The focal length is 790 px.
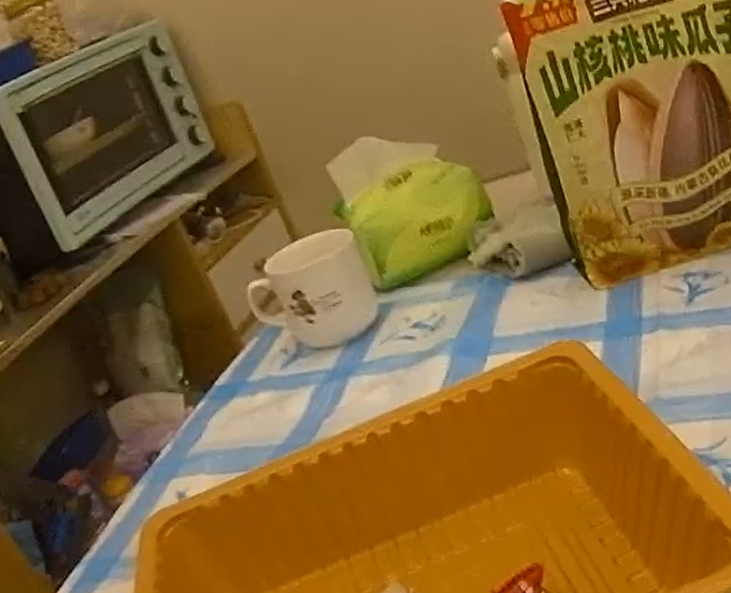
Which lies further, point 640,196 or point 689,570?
point 640,196

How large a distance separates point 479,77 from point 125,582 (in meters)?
1.065

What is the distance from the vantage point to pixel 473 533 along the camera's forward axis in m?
0.425

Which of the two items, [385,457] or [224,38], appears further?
[224,38]

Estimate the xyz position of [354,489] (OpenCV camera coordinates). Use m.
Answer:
(-0.007, 0.107, 0.440)

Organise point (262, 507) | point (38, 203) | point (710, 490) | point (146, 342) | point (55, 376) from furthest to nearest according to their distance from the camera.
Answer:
point (55, 376)
point (146, 342)
point (38, 203)
point (262, 507)
point (710, 490)

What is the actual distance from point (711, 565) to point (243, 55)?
4.476ft

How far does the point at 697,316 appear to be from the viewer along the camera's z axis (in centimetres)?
54.5

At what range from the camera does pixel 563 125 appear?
22.62 inches

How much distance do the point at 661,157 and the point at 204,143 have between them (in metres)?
1.093

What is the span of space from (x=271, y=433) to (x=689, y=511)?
1.197 ft

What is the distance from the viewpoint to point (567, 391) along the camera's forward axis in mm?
433

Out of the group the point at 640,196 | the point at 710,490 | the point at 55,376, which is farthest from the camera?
the point at 55,376

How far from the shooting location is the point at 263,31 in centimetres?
143.8

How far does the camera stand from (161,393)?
128.2cm

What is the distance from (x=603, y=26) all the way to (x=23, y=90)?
0.936 meters

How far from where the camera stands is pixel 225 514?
0.437m

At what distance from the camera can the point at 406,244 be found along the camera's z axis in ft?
2.519

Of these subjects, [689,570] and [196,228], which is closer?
[689,570]

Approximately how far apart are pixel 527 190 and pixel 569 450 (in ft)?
1.653

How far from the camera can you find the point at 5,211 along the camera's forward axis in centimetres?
120.5

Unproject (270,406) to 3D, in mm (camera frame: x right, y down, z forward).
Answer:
(-78, 89, 652)

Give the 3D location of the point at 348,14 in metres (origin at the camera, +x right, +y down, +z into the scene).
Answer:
(-0.036, -0.504, 1.371)
